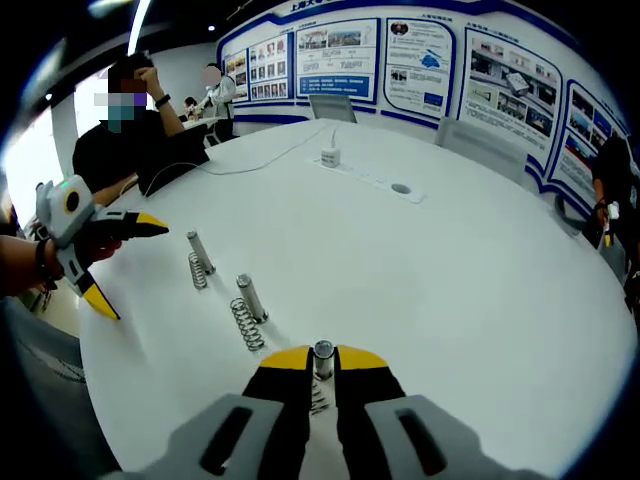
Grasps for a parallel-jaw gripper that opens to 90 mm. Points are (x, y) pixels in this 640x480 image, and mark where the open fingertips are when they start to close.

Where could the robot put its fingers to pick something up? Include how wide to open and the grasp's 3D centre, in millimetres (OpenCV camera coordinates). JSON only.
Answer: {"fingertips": [[180, 268], [206, 239]], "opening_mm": 50, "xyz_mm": [-146, 8, 204]}

